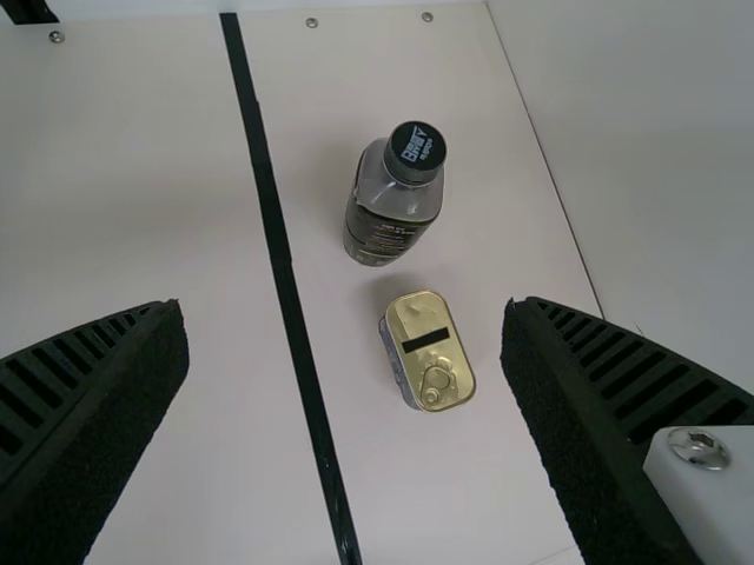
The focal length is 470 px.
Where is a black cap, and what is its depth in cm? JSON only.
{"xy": [415, 152], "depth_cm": 30.1}
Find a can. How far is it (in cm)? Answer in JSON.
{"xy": [430, 365], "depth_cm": 38.6}
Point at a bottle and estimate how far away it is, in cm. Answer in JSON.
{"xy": [396, 194], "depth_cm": 32.4}
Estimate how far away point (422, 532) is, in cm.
39.0
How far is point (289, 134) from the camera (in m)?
0.471
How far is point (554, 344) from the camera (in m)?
0.092
